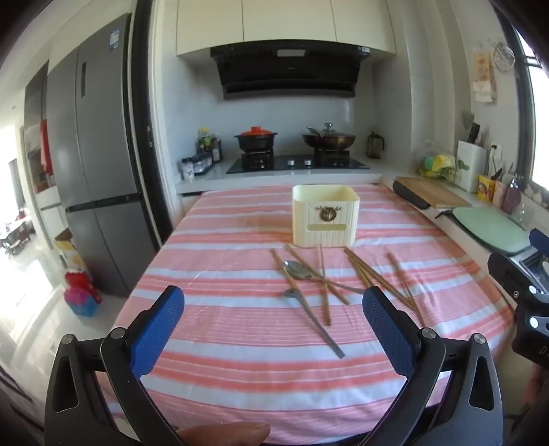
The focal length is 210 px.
[request] teleop here, will the cream utensil holder at pixel column 325, row 211 fit between the pads at 200 millimetres open? (yes/no)
[reply] yes
[request] Estimate how far from the lens the cream utensil holder at pixel column 325, row 211 is.
[reply] roughly 468 millimetres
[request] How far into the scene is the metal spoon at pixel column 294, row 293, counting from the camera?
[reply] roughly 387 millimetres
